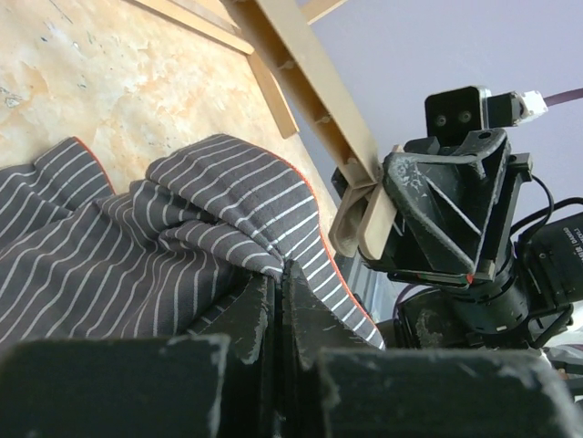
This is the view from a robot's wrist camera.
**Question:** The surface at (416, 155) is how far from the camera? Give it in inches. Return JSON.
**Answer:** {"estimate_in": 7.4}

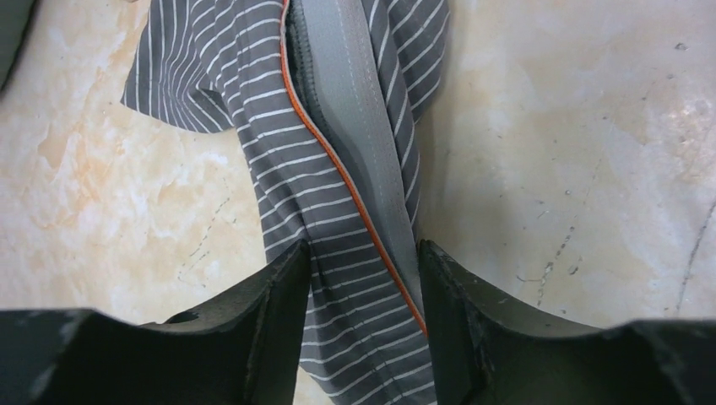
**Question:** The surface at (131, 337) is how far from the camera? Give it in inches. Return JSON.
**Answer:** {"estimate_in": 1.5}

